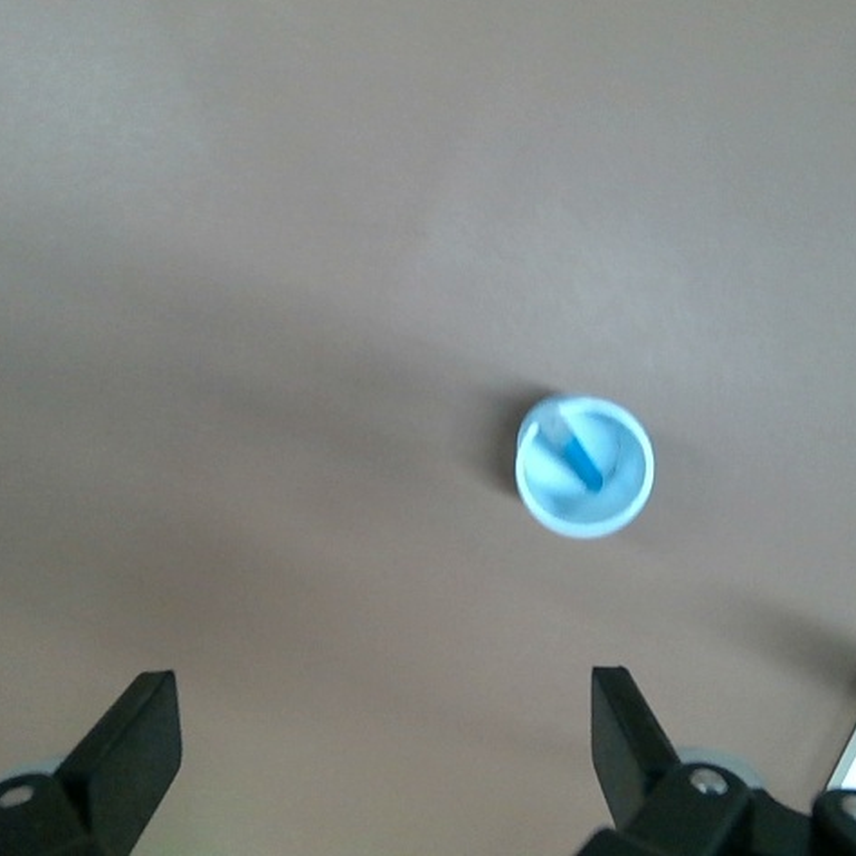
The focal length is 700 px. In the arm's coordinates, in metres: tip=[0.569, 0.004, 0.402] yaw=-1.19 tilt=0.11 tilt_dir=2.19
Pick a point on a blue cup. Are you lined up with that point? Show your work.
Blue cup: at (583, 464)
Where the gripper would land: (468, 427)
Offset right in the image ~ 0.091 m
Offset up in the image ~ -0.029 m
Image right, in the arm's axes = (cos(yaw), sin(yaw)) = (cos(-1.19), sin(-1.19)) = (0.372, -0.928)
Image up, in the arm's axes = (-sin(yaw), cos(yaw)) = (0.928, 0.372)
Move = offset right * image right + offset up * image up = 0.091 * (0.372, -0.928) + (-0.029) * (0.928, 0.372) = (0.007, -0.095) m
Target = tip + move = (0.569, 0.004) + (0.007, -0.095) = (0.576, -0.091) m
Length of the move = sqrt(0.007**2 + (-0.095)**2) = 0.095 m
Lined up (within 0.02 m)? 0.095 >= 0.02, so no
